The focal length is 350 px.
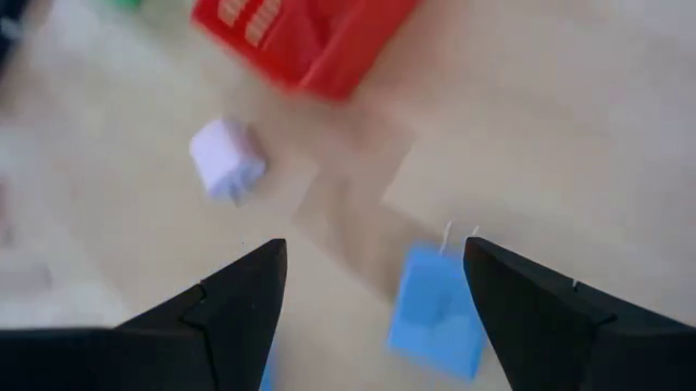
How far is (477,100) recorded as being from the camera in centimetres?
20.4

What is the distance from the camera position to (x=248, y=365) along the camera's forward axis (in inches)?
3.04

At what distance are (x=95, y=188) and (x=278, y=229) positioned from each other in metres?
0.212

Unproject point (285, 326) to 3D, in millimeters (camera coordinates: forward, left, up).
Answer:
(232, 40, -88)

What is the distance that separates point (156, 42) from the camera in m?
0.329

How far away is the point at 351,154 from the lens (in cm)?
23.1

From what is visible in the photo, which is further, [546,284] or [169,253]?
[169,253]

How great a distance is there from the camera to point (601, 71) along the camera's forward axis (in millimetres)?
181

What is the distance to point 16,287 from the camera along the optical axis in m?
0.358

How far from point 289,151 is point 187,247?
11.4 cm

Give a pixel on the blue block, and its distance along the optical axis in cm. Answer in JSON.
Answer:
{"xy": [437, 310], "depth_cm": 17.1}

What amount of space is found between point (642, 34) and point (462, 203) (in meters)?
0.122

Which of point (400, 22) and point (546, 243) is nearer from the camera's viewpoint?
point (546, 243)

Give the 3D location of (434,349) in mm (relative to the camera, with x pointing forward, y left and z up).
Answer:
(168, -42, -75)

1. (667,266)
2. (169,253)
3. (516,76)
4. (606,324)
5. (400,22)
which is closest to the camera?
(606,324)

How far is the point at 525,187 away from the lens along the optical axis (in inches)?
7.39

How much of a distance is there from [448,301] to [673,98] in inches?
5.73

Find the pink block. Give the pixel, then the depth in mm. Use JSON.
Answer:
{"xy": [226, 158], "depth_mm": 239}

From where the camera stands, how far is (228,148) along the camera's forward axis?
23.9cm
